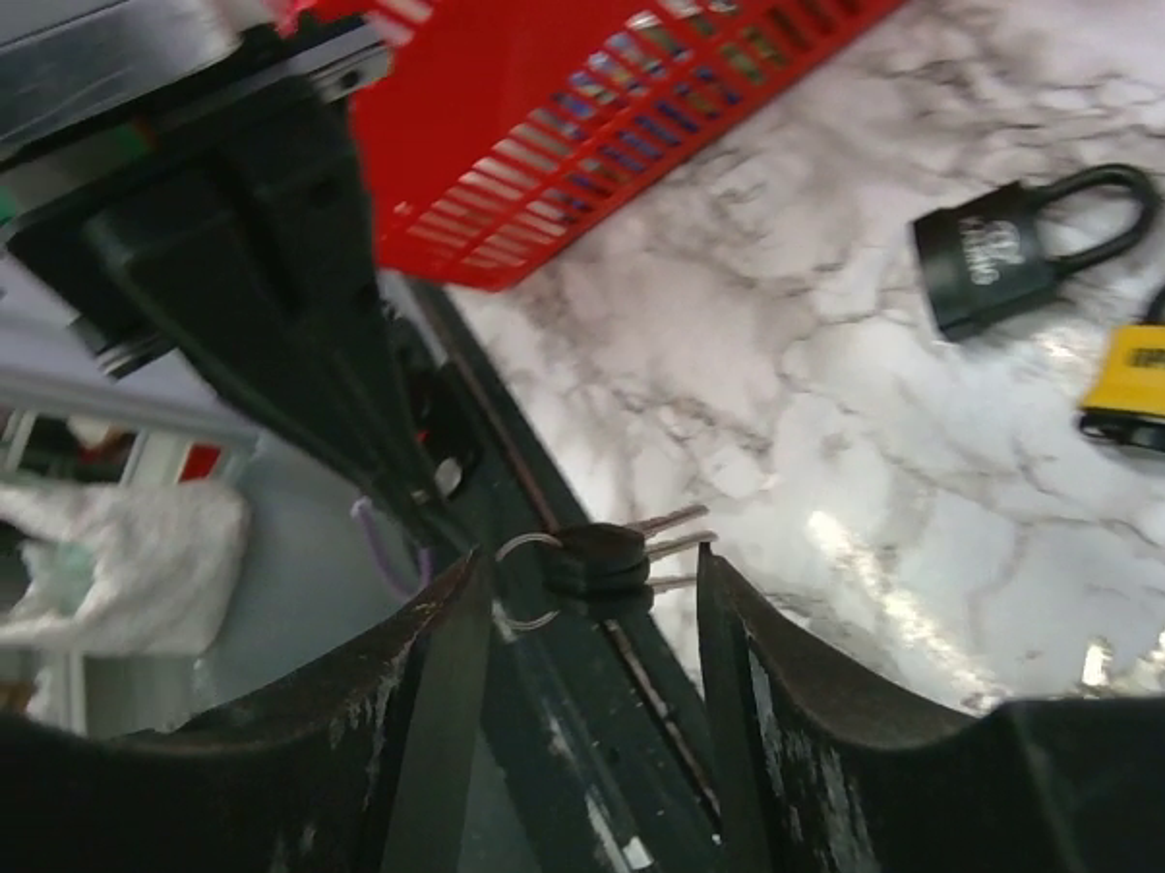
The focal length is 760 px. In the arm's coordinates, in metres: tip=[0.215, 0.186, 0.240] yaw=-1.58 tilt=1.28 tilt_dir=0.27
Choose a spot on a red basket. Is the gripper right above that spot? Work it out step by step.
Red basket: pixel (523, 117)
Spot straight below the gripper: (984, 635)
Offset right in the image ≈ -0.160 m
Offset up in the image ≈ 0.278 m
Image right, in the arm's axes = (cos(yaw), sin(yaw)) = (cos(-1.58), sin(-1.58)) = (-0.009, -1.000)
Image up, in the arm's axes = (-sin(yaw), cos(yaw)) = (1.000, -0.009)
Move = offset right · image right + offset up · image up = -0.160 · (-0.009, -1.000) + 0.278 · (1.000, -0.009) = (0.279, 0.157) m
Goal = tip + move = (0.215, 0.186) + (0.279, 0.157) = (0.494, 0.343) m
Distance to move = √(0.279² + 0.157²) = 0.320 m
Lined up (within 0.02 m)? 0.320 ≥ 0.02, so no
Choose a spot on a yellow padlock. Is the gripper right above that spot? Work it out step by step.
Yellow padlock: pixel (1164, 395)
Spot straight below the gripper: (984, 635)
Offset right in the image ≈ 0.080 m
Offset up in the image ≈ 0.073 m
Image right, in the arm's axes = (cos(yaw), sin(yaw)) = (cos(-1.58), sin(-1.58)) = (-0.009, -1.000)
Image up, in the arm's axes = (-sin(yaw), cos(yaw)) = (1.000, -0.009)
Move = offset right · image right + offset up · image up = 0.080 · (-0.009, -1.000) + 0.073 · (1.000, -0.009) = (0.072, -0.081) m
Goal = tip + move = (0.215, 0.186) + (0.072, -0.081) = (0.287, 0.105) m
Distance to move = √(0.072² + (-0.081)²) = 0.108 m
Lined up (within 0.02 m)? 0.108 ≥ 0.02, so no
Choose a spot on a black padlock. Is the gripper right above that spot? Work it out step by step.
Black padlock: pixel (987, 270)
Spot straight below the gripper: (984, 635)
Offset right in the image ≈ 0.033 m
Offset up in the image ≈ 0.142 m
Image right, in the arm's axes = (cos(yaw), sin(yaw)) = (cos(-1.58), sin(-1.58)) = (-0.009, -1.000)
Image up, in the arm's axes = (-sin(yaw), cos(yaw)) = (1.000, -0.009)
Move = offset right · image right + offset up · image up = 0.033 · (-0.009, -1.000) + 0.142 · (1.000, -0.009) = (0.142, -0.034) m
Goal = tip + move = (0.215, 0.186) + (0.142, -0.034) = (0.357, 0.152) m
Distance to move = √(0.142² + (-0.034)²) = 0.146 m
Lined up (within 0.02 m)? 0.146 ≥ 0.02, so no
